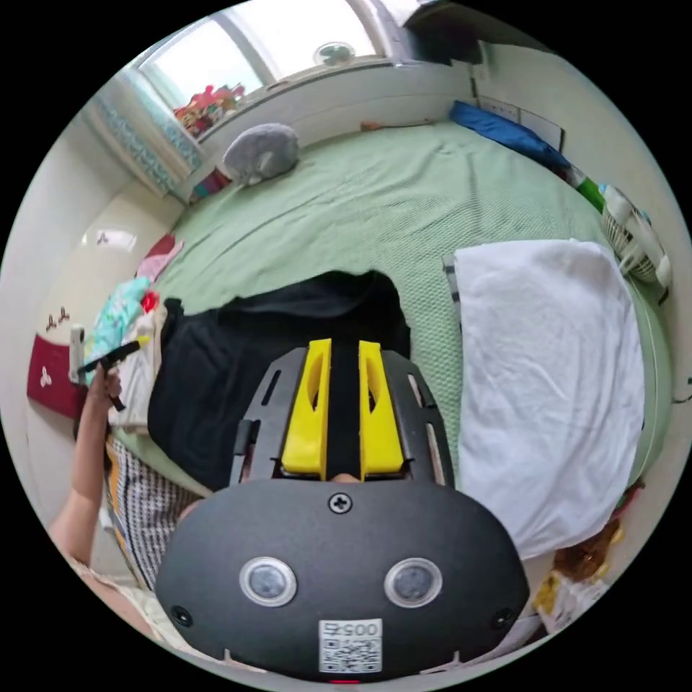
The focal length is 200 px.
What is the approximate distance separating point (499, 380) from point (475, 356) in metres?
0.034

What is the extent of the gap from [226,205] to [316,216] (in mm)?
832

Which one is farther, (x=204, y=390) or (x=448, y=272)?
(x=204, y=390)

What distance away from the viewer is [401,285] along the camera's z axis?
30.2 cm

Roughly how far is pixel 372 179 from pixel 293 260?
1.214ft

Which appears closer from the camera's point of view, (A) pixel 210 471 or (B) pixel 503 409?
(B) pixel 503 409

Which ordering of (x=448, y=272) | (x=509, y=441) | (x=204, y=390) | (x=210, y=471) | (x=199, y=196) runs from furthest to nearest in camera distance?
(x=199, y=196), (x=204, y=390), (x=210, y=471), (x=448, y=272), (x=509, y=441)

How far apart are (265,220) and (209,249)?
11.13 inches

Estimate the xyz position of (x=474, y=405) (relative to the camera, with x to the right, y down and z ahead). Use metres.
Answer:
(0.131, 0.056, 0.173)

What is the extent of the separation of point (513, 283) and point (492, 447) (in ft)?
0.532

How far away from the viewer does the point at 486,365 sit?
0.553ft

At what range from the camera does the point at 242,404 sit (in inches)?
13.13

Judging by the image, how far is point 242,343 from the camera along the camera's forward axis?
1.236 feet

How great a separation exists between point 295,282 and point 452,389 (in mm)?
333

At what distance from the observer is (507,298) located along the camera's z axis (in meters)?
0.156

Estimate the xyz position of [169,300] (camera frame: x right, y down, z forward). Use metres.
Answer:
(-0.550, -0.152, 0.480)

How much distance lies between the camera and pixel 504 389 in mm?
153

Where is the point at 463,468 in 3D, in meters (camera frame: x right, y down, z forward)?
(0.124, 0.124, 0.165)

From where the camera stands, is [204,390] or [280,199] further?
[280,199]

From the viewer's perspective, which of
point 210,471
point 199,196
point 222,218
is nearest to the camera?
point 210,471

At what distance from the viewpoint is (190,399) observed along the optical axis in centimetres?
38.3

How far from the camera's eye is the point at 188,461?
0.333 meters

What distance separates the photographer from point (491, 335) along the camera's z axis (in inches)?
6.54
